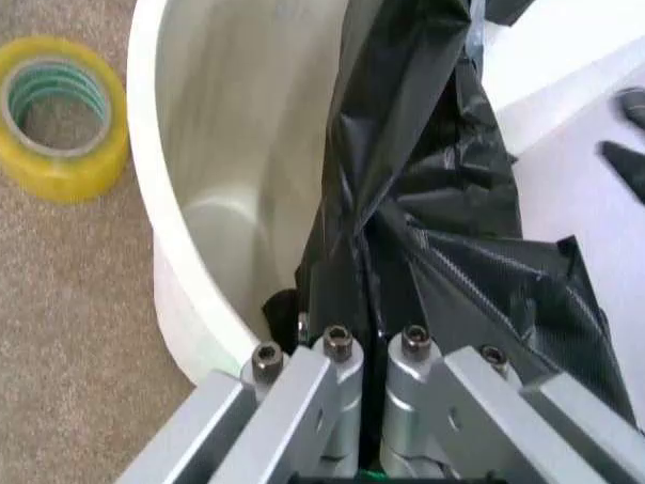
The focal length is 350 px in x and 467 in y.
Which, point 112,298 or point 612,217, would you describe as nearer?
point 112,298

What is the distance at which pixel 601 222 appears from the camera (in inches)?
22.07

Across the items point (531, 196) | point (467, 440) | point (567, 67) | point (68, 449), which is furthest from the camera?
point (531, 196)

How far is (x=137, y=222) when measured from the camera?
39.5cm

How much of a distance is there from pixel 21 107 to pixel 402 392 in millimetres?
448

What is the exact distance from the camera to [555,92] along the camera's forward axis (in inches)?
21.36

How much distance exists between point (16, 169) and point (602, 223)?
2.576 ft

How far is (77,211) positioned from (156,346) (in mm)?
139

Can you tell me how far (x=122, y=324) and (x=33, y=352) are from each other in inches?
2.90

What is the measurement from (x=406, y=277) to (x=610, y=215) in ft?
2.01

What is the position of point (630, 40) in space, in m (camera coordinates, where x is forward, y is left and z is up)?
(0.477, -0.425, 0.209)

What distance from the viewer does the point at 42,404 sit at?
0.32 metres

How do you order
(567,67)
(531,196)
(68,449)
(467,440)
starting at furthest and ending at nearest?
(531,196)
(567,67)
(68,449)
(467,440)

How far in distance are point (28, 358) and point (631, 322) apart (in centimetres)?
75.3

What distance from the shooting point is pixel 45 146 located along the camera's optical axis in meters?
0.37

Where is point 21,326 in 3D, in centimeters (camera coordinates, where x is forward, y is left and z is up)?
(32.5, 28.3, -6.0)

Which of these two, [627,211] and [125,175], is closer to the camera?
[125,175]

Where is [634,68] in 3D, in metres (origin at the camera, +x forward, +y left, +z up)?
(0.511, -0.463, 0.192)

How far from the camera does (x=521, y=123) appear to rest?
1.931 feet

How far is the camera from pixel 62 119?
1.283 feet

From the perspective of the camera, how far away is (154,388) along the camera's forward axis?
357 mm

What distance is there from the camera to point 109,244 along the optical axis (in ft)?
1.24
